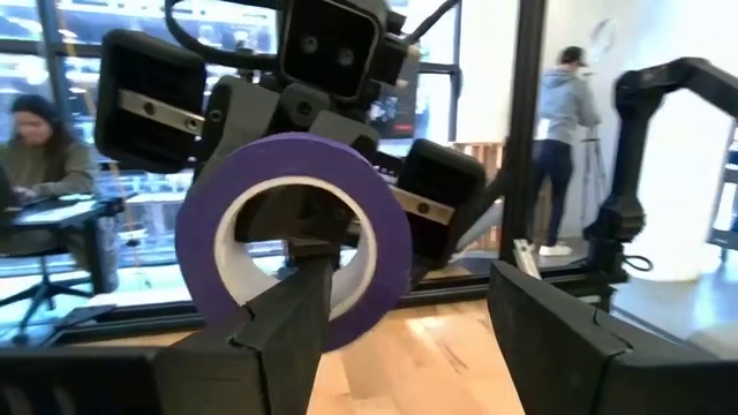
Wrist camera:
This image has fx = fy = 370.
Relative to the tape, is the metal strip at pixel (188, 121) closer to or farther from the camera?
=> Farther.
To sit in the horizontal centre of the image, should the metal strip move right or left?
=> Right.
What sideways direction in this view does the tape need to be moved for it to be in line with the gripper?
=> Right.
